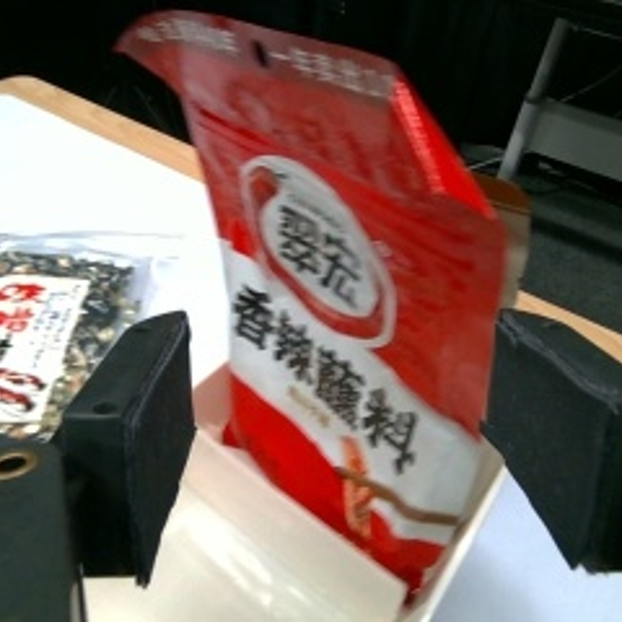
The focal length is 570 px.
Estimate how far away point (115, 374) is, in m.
0.078
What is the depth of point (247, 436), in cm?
27.3
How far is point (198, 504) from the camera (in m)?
0.284
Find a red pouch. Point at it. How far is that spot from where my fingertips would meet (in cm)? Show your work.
Where the fingertips would meet: pixel (336, 344), depth ≈ 11.2 cm
Red pouch: pixel (358, 226), depth ≈ 16.4 cm
Ahead = object depth − fingertip depth = 16.4 − 11.2 = 5.2 cm
Right of the fingertips ≈ 1.1 cm
Down from the fingertips ≈ -3.1 cm
Distance = √(ahead² + right² + down²) = √(5.2² + 1.1² + (-3.1)²) = 6.2 cm
